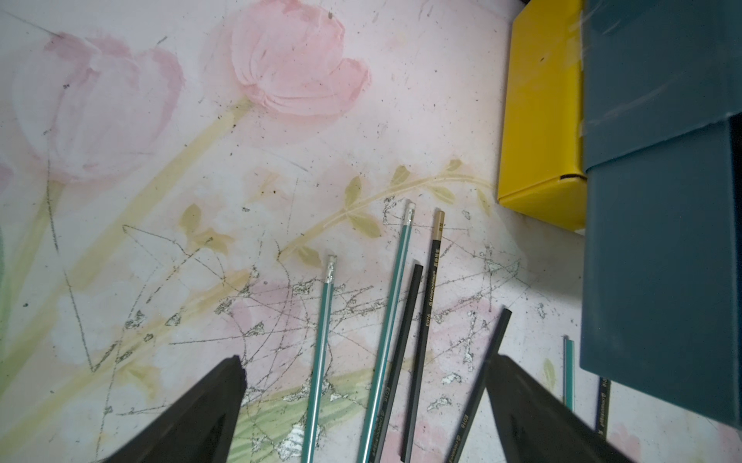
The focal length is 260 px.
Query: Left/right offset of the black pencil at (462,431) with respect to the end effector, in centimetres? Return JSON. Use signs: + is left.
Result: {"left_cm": -7.5}
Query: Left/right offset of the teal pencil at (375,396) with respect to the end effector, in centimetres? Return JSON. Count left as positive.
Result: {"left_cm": -0.7}
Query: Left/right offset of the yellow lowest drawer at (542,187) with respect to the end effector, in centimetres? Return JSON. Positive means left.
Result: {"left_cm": -13.7}
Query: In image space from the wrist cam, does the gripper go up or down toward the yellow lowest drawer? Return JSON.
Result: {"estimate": "up"}
